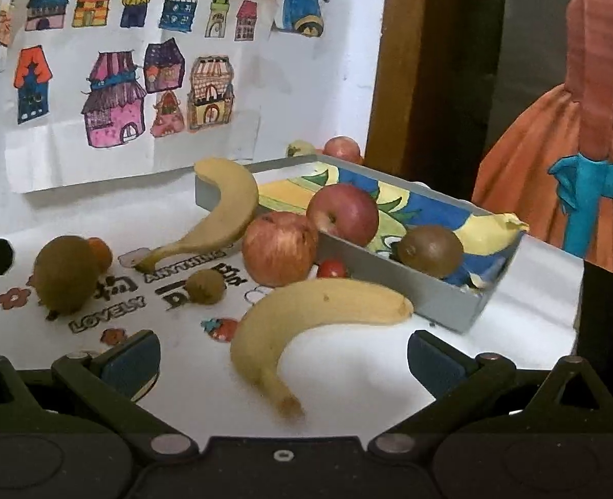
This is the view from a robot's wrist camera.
**Along the viewing direction, how far away is point [352, 162]? In centimeters, please. Format: JSON**
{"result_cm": 65.2}

**Along the viewing direction, how far away is point [402, 211]? In centimeters, please. Format: JSON**
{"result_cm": 51.6}

**Along the viewing direction, how far away is point [521, 101]? In centimeters, please. Format: JSON**
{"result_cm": 67.4}

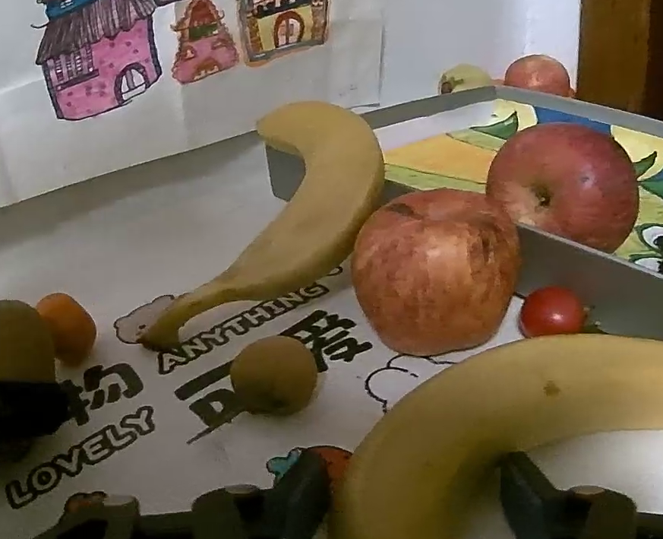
**Along the viewing direction, how far away is point [563, 175]? In centimeters, please. Format: JSON**
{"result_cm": 21.2}

**Along the viewing direction, how far away is point [412, 456]? In centimeters, please. Format: JSON**
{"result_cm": 12.5}

**Along the viewing direction, how far away is point [572, 456]? In centimeters, please. Format: JSON**
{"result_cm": 16.1}

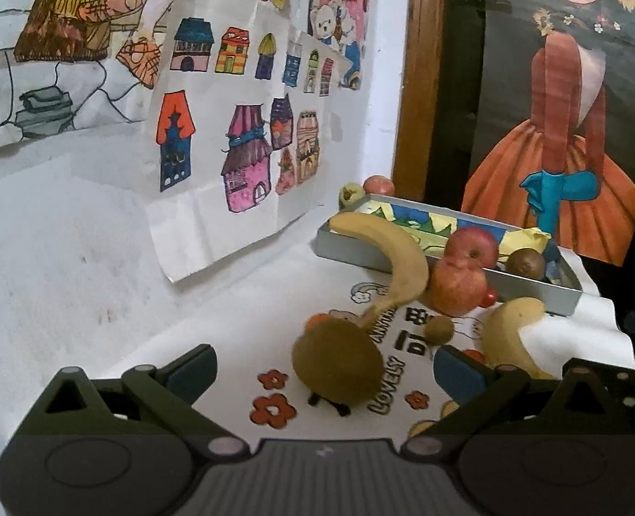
**Along the viewing direction, how far away is point [345, 364]? In centimeters, please. Format: JSON**
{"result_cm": 21.0}

**Along the viewing direction, how far away is point [85, 77]? In centimeters, please. Format: JSON**
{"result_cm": 15.3}

**Along the viewing direction, how far away is point [554, 185]? In centimeters, please. Format: JSON**
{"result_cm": 76.6}

